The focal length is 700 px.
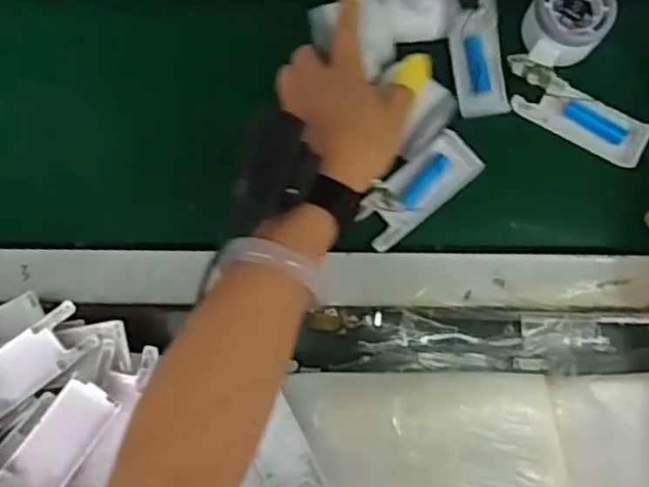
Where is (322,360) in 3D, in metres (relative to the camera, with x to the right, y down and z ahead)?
(-0.001, 0.085, 0.523)

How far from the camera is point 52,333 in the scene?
48.5 cm

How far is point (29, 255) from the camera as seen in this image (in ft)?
1.74

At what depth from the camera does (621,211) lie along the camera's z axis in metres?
0.54

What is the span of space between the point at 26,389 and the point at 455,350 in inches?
12.05

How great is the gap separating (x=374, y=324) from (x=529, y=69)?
22.0cm

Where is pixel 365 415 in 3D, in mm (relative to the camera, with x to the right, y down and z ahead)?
(30, 123, 515)

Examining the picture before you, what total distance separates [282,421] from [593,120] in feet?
1.07

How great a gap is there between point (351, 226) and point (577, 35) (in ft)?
0.72

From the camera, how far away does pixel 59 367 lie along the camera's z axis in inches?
19.12

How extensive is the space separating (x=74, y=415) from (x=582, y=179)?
418 millimetres

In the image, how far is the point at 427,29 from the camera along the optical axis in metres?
0.51

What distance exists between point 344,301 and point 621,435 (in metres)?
0.22

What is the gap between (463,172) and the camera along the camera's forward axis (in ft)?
1.74

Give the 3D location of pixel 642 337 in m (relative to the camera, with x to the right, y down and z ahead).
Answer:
(0.240, 0.069, 0.531)

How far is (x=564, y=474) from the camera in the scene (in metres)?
0.51

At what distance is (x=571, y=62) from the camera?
20.91 inches

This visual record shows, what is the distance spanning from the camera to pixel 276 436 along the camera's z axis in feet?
1.64
